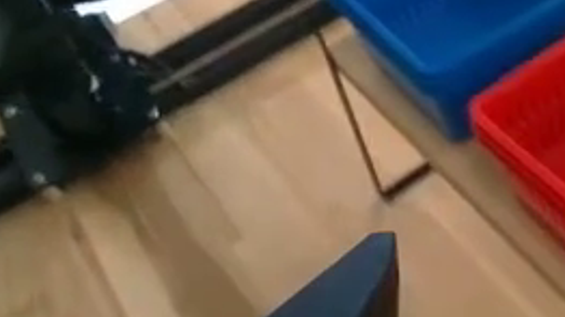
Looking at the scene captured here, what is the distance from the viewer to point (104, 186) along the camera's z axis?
2.148 feet

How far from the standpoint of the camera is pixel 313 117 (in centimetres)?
63.4

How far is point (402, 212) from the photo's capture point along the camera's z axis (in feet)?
1.764

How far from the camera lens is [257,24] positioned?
728mm

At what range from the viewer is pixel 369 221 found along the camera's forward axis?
0.542 meters

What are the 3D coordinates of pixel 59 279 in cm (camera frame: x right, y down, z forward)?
(-16.9, 9.4, 60.0)

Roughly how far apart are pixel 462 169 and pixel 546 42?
3.14 inches

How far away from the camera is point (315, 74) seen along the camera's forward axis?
0.670 m

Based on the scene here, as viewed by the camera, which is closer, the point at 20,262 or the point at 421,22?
the point at 421,22

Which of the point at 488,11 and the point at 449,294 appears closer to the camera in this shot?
the point at 488,11

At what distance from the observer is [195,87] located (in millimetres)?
692

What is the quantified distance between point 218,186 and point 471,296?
24.1cm

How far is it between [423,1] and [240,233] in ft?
0.786

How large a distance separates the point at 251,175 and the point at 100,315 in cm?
15.6

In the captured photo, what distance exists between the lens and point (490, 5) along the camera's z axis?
0.433m

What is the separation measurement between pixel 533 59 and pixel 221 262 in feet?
1.075

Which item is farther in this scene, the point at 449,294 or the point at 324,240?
the point at 324,240

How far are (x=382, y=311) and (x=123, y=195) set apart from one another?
575 mm

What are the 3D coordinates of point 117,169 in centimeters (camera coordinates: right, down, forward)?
(-14.0, 0.9, 66.5)

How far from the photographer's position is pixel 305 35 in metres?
0.714

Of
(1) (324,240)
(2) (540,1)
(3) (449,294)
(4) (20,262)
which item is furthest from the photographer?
(4) (20,262)

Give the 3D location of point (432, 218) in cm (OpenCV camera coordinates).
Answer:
(11.5, 4.6, 52.4)

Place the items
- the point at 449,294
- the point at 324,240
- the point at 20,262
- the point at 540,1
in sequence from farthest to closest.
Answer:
the point at 20,262 → the point at 324,240 → the point at 449,294 → the point at 540,1
